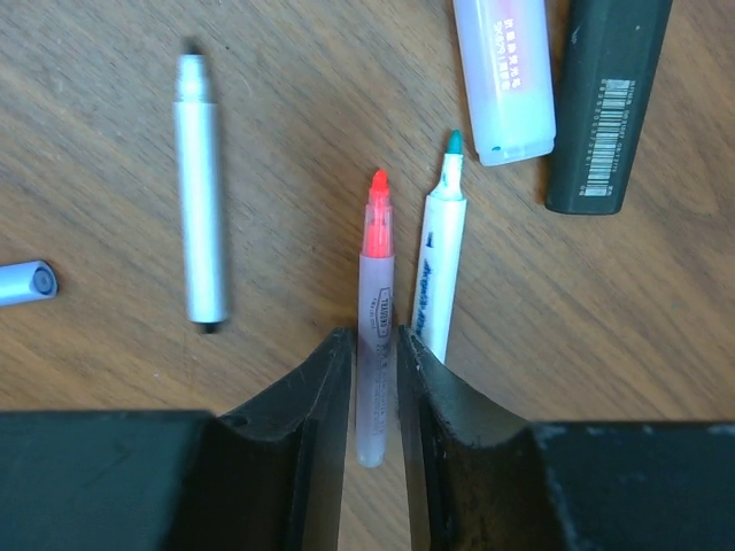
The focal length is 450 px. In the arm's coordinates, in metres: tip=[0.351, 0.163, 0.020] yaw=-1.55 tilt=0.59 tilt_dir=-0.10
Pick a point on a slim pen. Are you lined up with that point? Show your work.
Slim pen: at (376, 258)
Spot straight below the gripper: (372, 336)
Error right in the image ≈ 0.001 m
Error up in the image ≈ 0.026 m
Image right, in the arm's axes = (cos(yaw), sin(yaw)) = (cos(-1.55), sin(-1.55)) = (0.021, -1.000)
Image up, in the arm's axes = (-sin(yaw), cos(yaw)) = (1.000, 0.021)
Move = error right · image right + error up · image up = 0.001 · (0.021, -1.000) + 0.026 · (1.000, 0.021) = (0.026, 0.000) m
Goal = tip + move = (0.351, 0.163) + (0.026, 0.000) = (0.377, 0.163) m
Length of the move = √(0.026² + 0.000²) = 0.026 m
Lined up (within 0.02 m)? 0.026 ≥ 0.02, so no
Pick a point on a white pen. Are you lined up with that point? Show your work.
White pen: at (445, 209)
Spot straight below the gripper: (372, 336)
Error right in the image ≈ 0.022 m
Error up in the image ≈ 0.042 m
Image right, in the arm's axes = (cos(yaw), sin(yaw)) = (cos(-1.55), sin(-1.55)) = (0.021, -1.000)
Image up, in the arm's axes = (-sin(yaw), cos(yaw)) = (1.000, 0.021)
Move = error right · image right + error up · image up = 0.022 · (0.021, -1.000) + 0.042 · (1.000, 0.021) = (0.042, -0.021) m
Goal = tip + move = (0.351, 0.163) + (0.042, -0.021) = (0.393, 0.142) m
Length of the move = √(0.042² + (-0.021)²) = 0.047 m
Lined up (within 0.02 m)? 0.047 ≥ 0.02, so no
